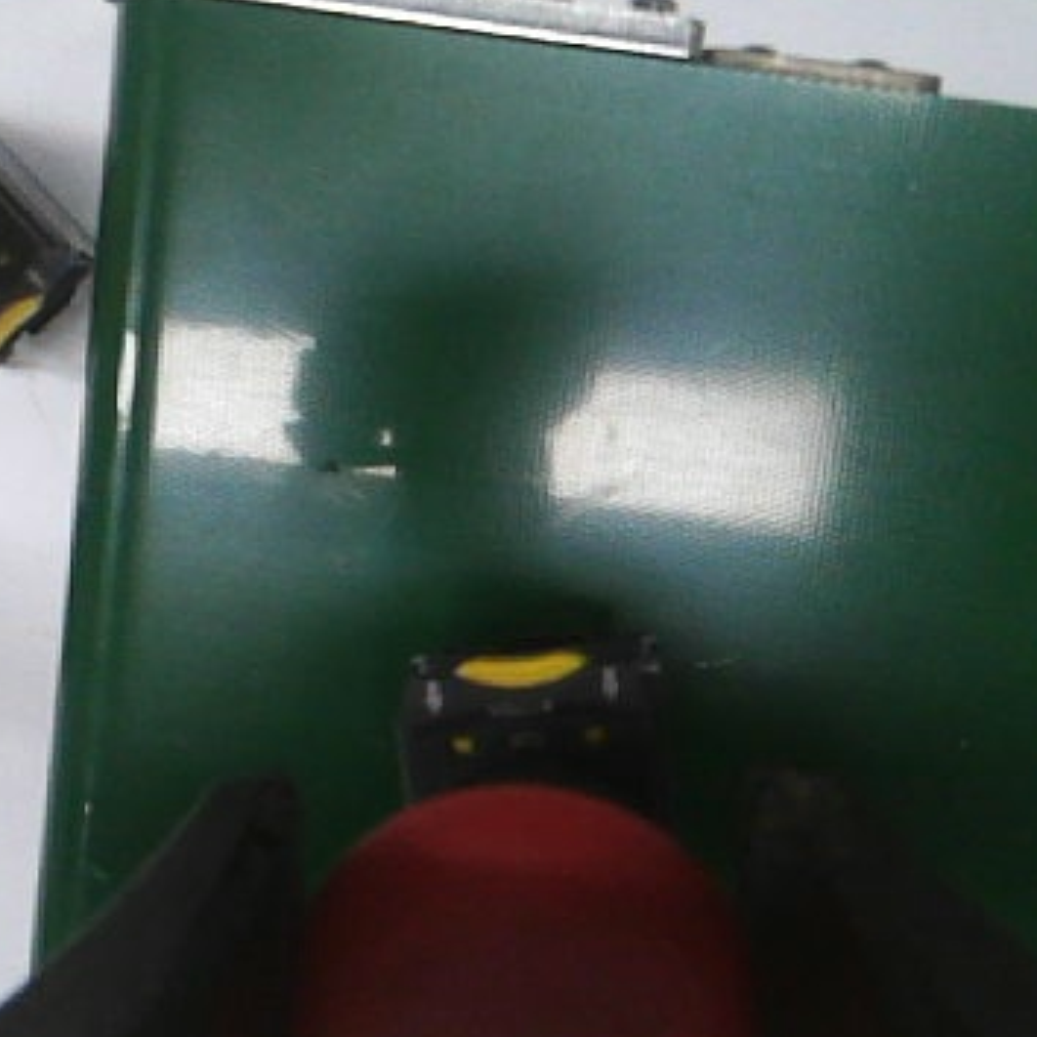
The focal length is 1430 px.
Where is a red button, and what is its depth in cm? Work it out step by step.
Location: (525, 1015)
Endpoints: (297, 1019), (748, 1019)
Span in the image = 748 - 297 = 451 px
Real span ≈ 3.7 cm
Distance = focal length · real span / span in the image = 1430 · 3.7 / 451 = 11.7 cm
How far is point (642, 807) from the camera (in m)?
0.152
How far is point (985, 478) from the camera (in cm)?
20.0
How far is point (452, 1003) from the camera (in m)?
0.116
